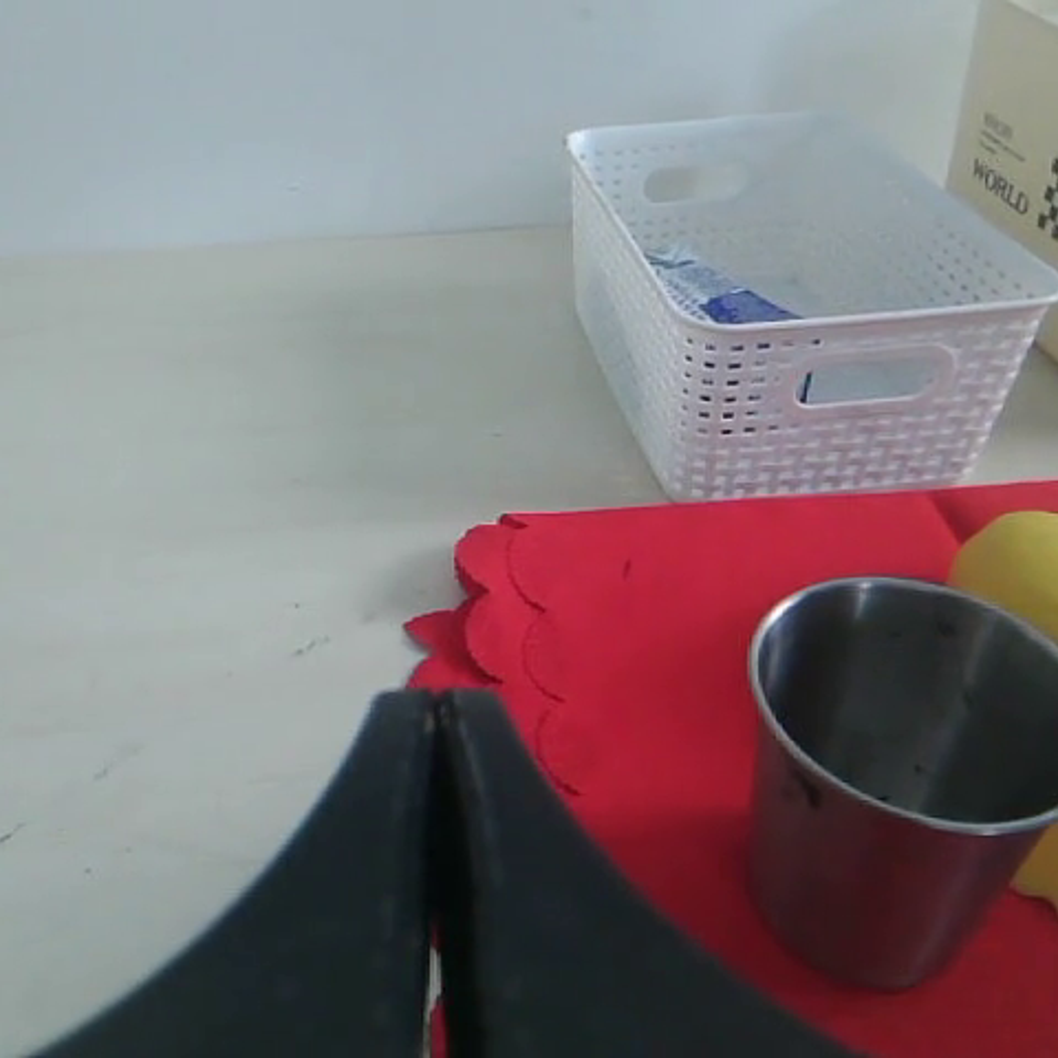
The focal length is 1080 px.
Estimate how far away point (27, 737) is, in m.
0.356
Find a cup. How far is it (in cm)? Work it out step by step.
Position in the image: (933, 732)
Opposite edges: (930, 585), (930, 975)
Size in the image = 975 - 585 = 390 px
Real size ≈ 9.6 cm
Distance from the camera = focal length * real size / size in the image = 1080 * 9.6 / 390 = 26.6 cm
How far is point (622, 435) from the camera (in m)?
0.483
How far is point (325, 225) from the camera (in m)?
0.664
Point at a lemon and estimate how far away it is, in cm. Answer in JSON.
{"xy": [1045, 567], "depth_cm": 32.6}
